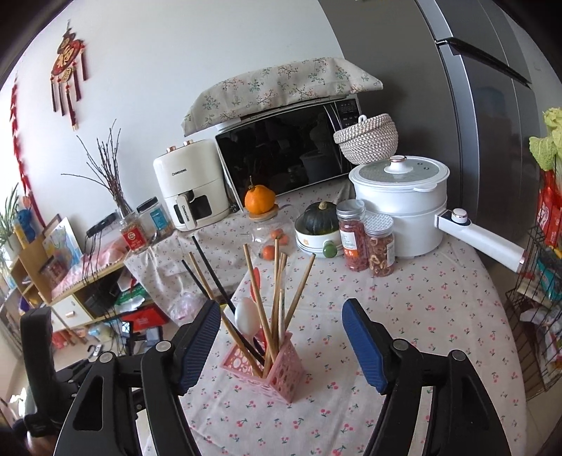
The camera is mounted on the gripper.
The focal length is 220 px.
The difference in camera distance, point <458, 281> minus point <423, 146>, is -21.7 cm.
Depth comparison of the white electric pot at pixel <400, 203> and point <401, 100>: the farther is point <401, 100>.
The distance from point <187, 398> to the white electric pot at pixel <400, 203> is 53.0 cm.
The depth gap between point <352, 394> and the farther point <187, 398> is 4.8 cm.
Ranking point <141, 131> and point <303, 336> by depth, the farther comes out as point <141, 131>.
